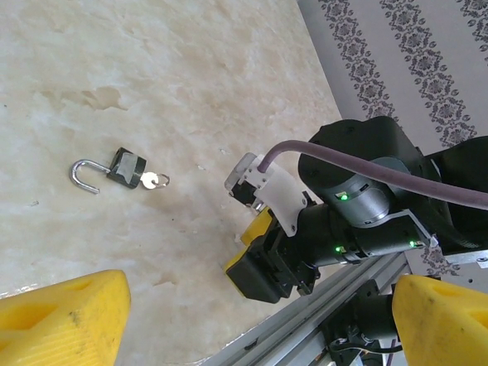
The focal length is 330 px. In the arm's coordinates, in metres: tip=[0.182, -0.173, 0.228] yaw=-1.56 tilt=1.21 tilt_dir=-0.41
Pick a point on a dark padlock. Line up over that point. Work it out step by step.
Dark padlock: at (128, 166)
Spot straight below the gripper: (25, 336)
Offset right in the image ≈ 0.032 m
Offset up in the image ≈ 0.147 m
Image right, in the arm's axes = (cos(yaw), sin(yaw)) = (cos(-1.56), sin(-1.56)) = (0.011, -1.000)
Image up, in the arm's axes = (-sin(yaw), cos(yaw)) = (1.000, 0.011)
Move = offset right × image right + offset up × image up = 0.032 × (0.011, -1.000) + 0.147 × (1.000, 0.011) = (0.147, -0.030) m
New position = tip + move = (0.182, -0.173) + (0.147, -0.030) = (0.329, -0.203) m
Distance to move = √(0.147² + (-0.030)²) = 0.150 m
Lined up before the move (within 0.02 m)? 0.150 ≥ 0.02, so no
